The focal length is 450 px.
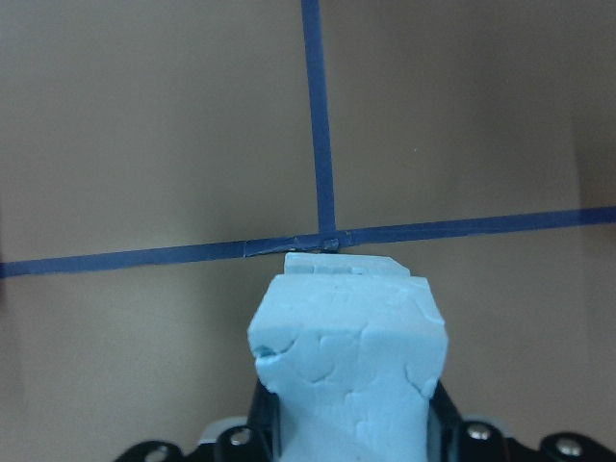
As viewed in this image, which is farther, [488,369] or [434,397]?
[488,369]

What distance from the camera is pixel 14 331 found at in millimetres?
272

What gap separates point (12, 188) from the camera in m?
0.260

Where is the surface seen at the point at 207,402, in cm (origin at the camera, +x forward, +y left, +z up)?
(27.9, 6.7, -10.7)

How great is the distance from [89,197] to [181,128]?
6.8 centimetres

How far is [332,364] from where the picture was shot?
13.3cm

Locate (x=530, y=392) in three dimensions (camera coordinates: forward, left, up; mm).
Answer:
(280, -134, -101)

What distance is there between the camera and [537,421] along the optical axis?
11.15 inches

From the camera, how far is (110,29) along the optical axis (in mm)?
249

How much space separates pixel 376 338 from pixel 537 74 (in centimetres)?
20.3

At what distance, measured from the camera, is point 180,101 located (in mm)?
254

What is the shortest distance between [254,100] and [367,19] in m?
0.077

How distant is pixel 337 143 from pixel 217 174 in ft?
0.235

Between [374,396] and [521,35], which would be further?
[521,35]

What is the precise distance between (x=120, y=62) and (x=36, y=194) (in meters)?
0.091

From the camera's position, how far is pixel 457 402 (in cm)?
28.1

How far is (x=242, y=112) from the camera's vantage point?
0.255m

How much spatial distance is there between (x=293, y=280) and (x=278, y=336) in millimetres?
28

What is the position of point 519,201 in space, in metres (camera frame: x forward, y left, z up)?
(0.264, -0.119, 0.017)

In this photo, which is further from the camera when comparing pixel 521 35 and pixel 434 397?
pixel 521 35

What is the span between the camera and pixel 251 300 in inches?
10.65
